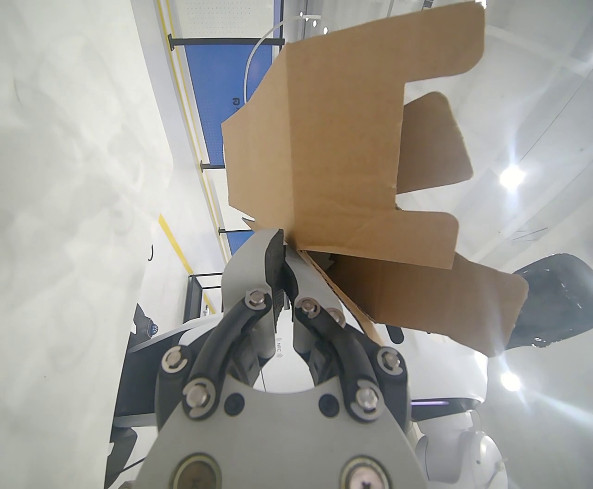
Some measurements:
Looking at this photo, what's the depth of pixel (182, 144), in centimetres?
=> 247.5 centimetres
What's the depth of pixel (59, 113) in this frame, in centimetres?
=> 21.0 centimetres
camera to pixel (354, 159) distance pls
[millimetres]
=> 102 millimetres
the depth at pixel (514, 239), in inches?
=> 136.6 inches
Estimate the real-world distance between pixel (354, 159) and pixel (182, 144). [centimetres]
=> 288.9 centimetres
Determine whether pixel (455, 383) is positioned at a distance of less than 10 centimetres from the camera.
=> no
